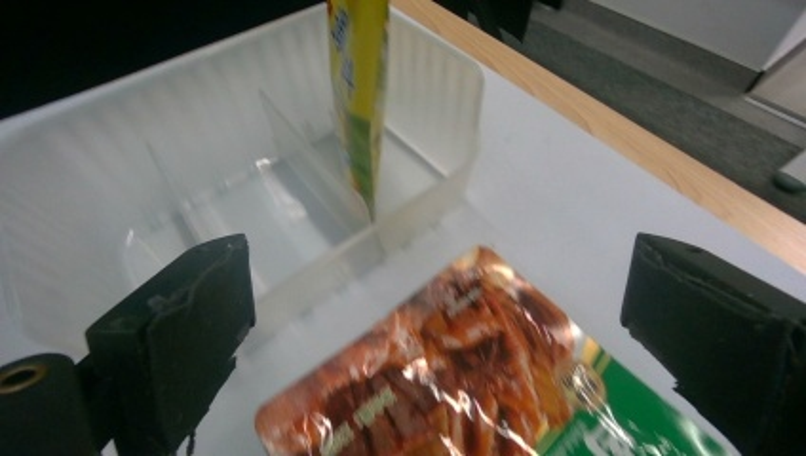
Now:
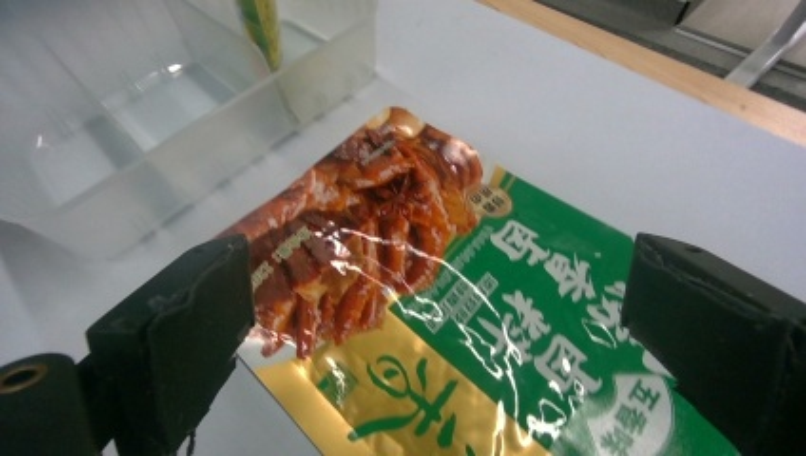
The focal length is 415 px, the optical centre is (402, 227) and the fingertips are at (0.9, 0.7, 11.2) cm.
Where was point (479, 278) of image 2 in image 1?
out of view
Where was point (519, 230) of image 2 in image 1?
[615, 434]
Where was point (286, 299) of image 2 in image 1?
out of view
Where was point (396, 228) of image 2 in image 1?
[483, 408]
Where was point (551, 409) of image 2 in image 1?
out of view
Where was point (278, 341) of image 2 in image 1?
out of view
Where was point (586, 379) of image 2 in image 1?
out of view
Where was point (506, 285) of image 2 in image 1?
out of view
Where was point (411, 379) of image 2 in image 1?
out of view
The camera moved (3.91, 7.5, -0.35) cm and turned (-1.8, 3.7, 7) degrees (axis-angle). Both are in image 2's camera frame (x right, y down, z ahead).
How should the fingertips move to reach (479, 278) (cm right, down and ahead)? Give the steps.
In image 1: out of view, so can't triangulate
Estimated depth: about 18.7 cm
Right of the camera = (x - centre x) * depth / focal length = (479 - 402) * 18.7 / 415 = 3.5 cm
Down from the camera = (y - centre y) * depth / focal length = (278 - 227) * 18.7 / 415 = 2.3 cm
Offset = (right, down, depth) - fingertips = (3.5, 2.3, 18.7) - (0.9, 0.7, 11.2) = (2.6, 1.6, 7.5) cm
Would the fingertips close on that exact spot? no
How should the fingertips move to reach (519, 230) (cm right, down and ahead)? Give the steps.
In image 1: (615, 434)
Lens distortion: small
With the camera's turn undone = (615, 434) rotated by (1.8, -3.7, -7) degrees = (601, 387)
Parallax in y = 387 - 230 = 157 px
Pixels from centre = 387 - 227 = 160 px
Depth = (focal length * move down - pixels from centre * move ahead) / parallax = (415 * 7.5 - 160 * (-0.35)) / 157 = (3112.5 - (-56)) / 157 = 3168.5 / 157 = 20.2 cm
Right of the camera = (x - centre x) * depth / focal length = (519 - 402) * 20.2 / 415 = 5.7 cm
Down from the camera = (y - centre y) * depth / focal length = (230 - 227) * 20.2 / 415 = 0.1 cm
Offset = (right, down, depth) - fingertips = (5.7, 0.1, 20.2) - (0.9, 0.7, 11.2) = (4.8, -0.6, 9.0) cm
Would the fingertips close on that exact spot? no
